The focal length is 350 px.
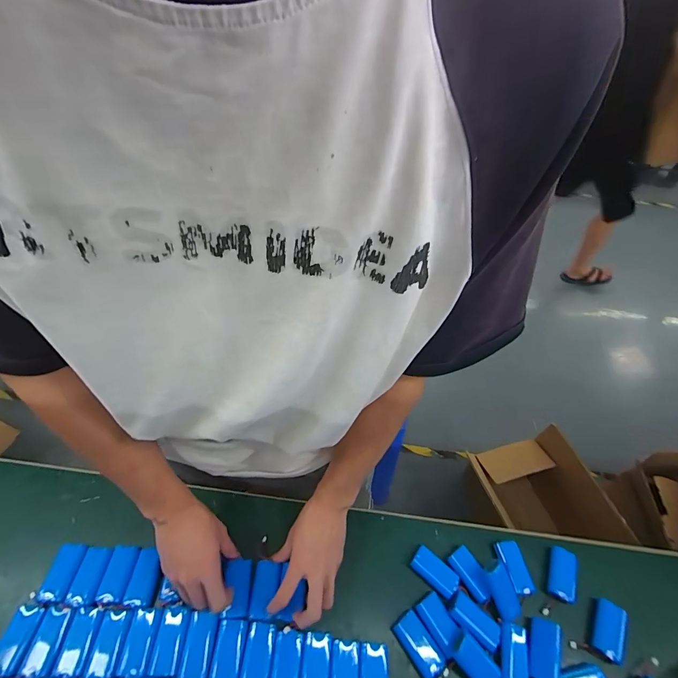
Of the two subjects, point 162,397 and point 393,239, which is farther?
point 162,397

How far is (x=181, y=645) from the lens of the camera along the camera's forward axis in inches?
17.70

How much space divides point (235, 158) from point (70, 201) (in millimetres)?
87

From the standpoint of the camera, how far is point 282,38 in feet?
0.464

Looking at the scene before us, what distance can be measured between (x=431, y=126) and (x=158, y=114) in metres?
0.130

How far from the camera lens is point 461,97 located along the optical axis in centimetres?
17.8

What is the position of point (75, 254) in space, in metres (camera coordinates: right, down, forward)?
(-0.150, -0.048, 0.200)

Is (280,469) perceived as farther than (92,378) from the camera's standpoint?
Yes

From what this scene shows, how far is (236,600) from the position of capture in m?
0.479

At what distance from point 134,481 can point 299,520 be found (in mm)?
218

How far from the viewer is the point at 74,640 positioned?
0.450 m

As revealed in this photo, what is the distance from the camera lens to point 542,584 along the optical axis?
528mm

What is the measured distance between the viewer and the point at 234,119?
0.527 feet

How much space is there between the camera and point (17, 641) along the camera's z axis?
1.450 feet

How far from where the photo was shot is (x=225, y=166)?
17.7 centimetres

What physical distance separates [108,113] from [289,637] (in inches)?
22.89

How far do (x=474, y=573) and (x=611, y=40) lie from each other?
605mm

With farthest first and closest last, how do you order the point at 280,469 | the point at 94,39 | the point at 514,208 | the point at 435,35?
the point at 280,469, the point at 514,208, the point at 435,35, the point at 94,39

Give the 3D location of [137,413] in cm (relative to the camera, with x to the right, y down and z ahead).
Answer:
(-18.2, 6.7, 31.9)

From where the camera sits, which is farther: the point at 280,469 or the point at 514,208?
the point at 280,469

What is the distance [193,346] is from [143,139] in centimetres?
15.2

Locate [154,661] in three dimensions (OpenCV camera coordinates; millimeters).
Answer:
(-229, 401, 437)

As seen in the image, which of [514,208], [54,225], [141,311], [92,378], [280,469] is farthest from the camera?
[280,469]
